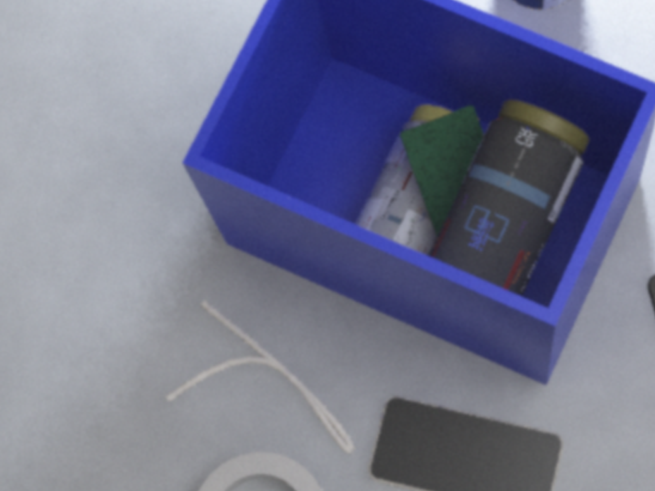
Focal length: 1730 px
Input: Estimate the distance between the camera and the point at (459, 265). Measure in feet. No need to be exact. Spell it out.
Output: four feet
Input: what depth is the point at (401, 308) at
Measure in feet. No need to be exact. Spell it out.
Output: five feet
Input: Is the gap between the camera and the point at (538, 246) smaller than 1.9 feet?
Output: no
